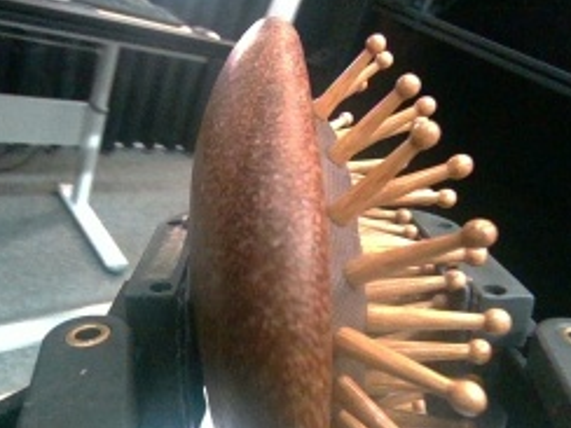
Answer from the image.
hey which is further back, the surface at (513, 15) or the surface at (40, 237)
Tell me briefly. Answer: I'd go with the surface at (40, 237).
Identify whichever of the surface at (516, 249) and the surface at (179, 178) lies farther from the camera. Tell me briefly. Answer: It's the surface at (179, 178).
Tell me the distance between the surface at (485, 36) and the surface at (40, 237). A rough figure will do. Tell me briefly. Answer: Around 1.4 m, point to point.
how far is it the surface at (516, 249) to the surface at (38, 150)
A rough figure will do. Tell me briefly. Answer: About 1.8 m apart.
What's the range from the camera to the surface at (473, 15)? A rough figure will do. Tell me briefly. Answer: The camera is 1.2 m from the surface at (473, 15).
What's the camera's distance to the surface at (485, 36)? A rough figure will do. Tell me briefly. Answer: It's 1.2 m away.
